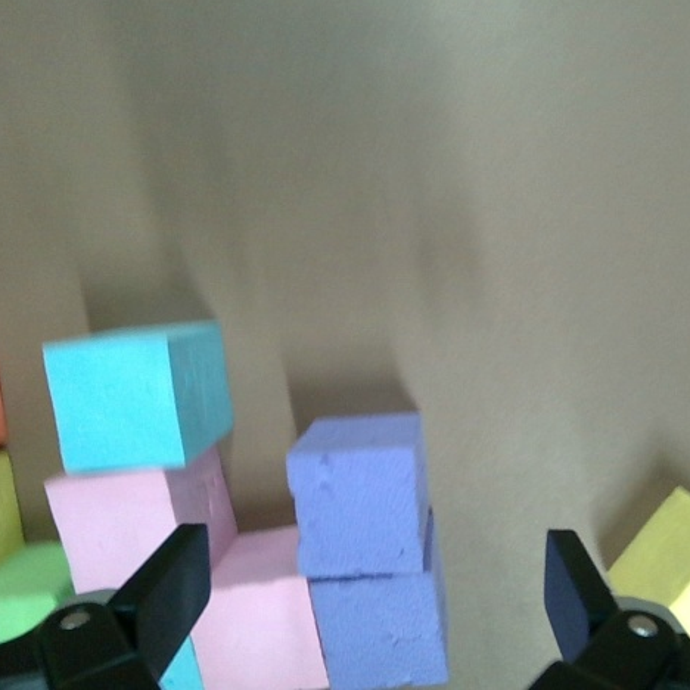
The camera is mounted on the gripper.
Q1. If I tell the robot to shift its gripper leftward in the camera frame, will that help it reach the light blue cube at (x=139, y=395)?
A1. Yes

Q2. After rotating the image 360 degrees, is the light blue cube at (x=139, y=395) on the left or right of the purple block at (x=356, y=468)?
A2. Left

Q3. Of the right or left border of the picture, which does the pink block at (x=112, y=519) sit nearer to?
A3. Left

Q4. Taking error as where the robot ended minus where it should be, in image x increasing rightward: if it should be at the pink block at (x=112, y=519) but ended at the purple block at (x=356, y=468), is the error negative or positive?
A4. Positive

